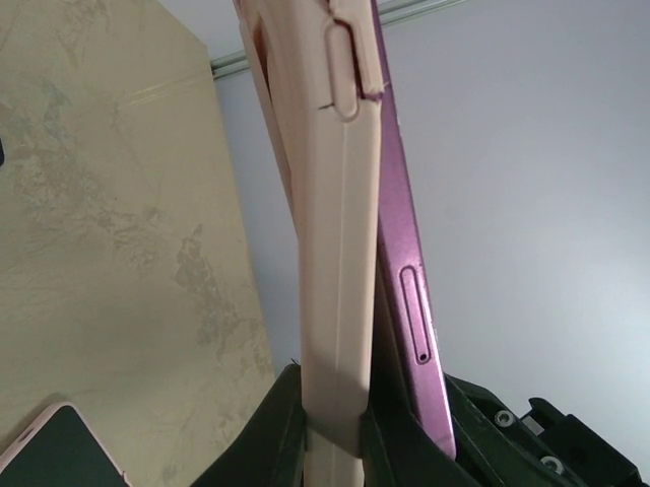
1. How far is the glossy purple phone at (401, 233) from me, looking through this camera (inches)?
2.6 in.
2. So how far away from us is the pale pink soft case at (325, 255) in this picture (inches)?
2.4 in.
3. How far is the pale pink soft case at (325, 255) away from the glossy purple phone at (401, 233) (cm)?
1.4 cm.
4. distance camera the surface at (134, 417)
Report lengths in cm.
37.6 cm.
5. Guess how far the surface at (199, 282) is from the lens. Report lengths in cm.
54.3 cm.
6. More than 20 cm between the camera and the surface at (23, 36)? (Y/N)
Y.
